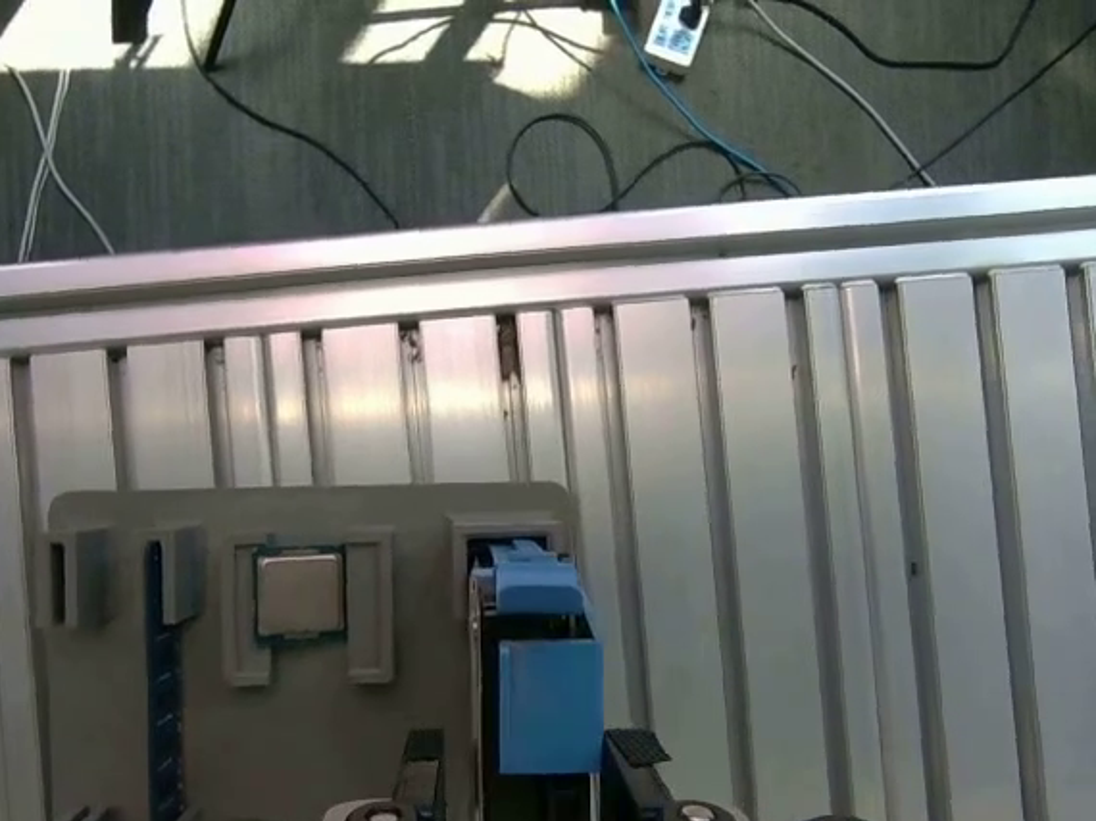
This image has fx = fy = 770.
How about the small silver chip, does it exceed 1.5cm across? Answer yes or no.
yes
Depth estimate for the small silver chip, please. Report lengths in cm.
approx. 29.2cm
